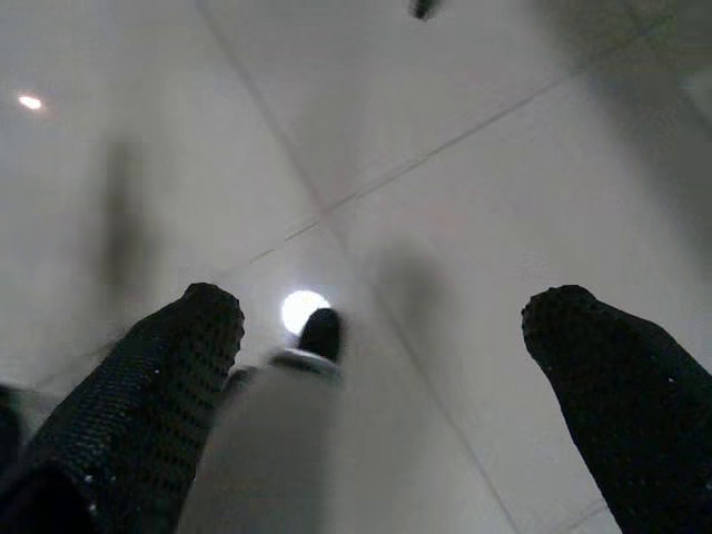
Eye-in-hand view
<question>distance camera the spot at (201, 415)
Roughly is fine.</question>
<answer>8 cm.</answer>
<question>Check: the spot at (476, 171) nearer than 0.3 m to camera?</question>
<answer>Nope.</answer>
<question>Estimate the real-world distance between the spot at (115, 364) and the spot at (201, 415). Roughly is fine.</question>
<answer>2 cm.</answer>
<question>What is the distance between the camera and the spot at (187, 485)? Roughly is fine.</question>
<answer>7 cm.</answer>
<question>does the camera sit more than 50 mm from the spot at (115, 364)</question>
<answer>Yep.</answer>
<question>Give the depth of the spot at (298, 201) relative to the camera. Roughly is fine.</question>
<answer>64 cm.</answer>
